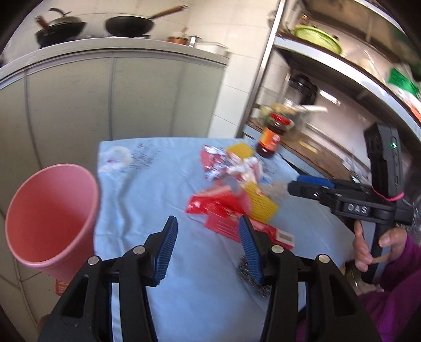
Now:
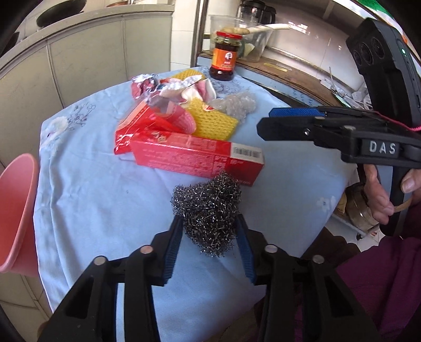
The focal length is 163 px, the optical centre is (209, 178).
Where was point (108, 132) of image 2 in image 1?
[175, 187]
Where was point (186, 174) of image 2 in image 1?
[239, 242]
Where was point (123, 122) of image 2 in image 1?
[203, 192]
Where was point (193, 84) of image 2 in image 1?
[251, 167]
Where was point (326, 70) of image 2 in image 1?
[349, 150]
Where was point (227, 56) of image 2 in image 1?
[274, 138]
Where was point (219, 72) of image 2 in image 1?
[264, 150]
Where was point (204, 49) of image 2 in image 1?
[251, 116]
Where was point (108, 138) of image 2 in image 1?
[176, 193]
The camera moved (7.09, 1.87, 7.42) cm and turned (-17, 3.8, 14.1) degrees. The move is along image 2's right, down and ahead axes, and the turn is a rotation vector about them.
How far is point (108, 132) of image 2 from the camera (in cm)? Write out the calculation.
Match in image 1: (175, 187)
Lens distortion: too large to triangulate
Depth ≈ 20.7 cm
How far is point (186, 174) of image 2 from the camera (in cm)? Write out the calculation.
Match in image 1: (239, 242)
Lens distortion: too large to triangulate
Depth ≈ 18.1 cm
